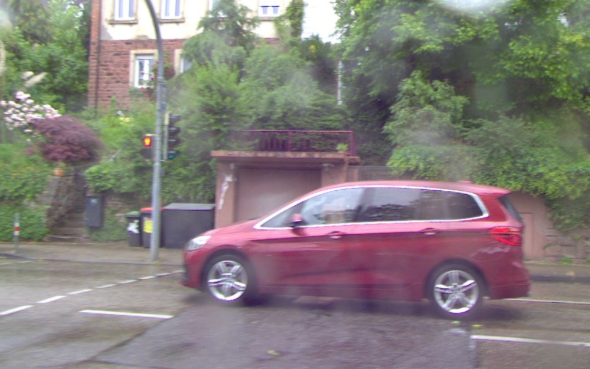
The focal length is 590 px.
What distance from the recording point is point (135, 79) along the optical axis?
995 inches

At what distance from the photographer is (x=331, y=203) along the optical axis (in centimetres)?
722

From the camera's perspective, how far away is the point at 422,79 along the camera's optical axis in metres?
17.4

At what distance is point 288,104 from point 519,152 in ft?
22.2

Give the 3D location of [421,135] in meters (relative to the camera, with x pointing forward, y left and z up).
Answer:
(14.79, -3.18, 1.19)

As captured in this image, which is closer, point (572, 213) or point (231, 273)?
point (231, 273)

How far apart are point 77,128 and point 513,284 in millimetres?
15185

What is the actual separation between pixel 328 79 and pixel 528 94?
852 cm

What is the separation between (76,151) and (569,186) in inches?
551

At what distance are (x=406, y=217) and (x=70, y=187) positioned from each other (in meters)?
13.8

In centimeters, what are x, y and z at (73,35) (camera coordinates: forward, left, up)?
(2731, 1012, 655)

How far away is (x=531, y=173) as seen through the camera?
13.8 meters

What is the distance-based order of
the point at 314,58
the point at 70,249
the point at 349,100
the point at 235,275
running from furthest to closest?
the point at 314,58, the point at 349,100, the point at 70,249, the point at 235,275

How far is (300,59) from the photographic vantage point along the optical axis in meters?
19.1

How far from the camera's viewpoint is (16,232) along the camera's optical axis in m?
17.2

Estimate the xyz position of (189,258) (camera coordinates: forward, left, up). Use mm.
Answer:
(7558, 1333, -901)

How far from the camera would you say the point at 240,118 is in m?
16.5

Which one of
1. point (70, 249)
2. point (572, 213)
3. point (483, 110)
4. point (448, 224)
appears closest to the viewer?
point (448, 224)

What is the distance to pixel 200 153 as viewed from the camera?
1746cm

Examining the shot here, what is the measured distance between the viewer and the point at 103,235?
1679cm

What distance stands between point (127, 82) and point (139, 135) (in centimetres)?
926

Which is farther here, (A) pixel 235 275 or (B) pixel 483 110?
(B) pixel 483 110

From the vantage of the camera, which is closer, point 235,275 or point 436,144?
point 235,275
